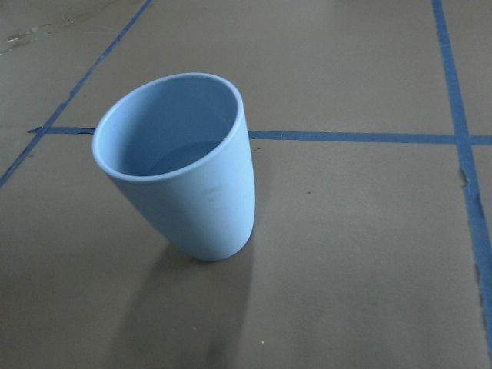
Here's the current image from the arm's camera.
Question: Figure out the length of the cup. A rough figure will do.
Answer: 11 centimetres.

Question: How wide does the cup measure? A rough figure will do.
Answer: 7 centimetres.

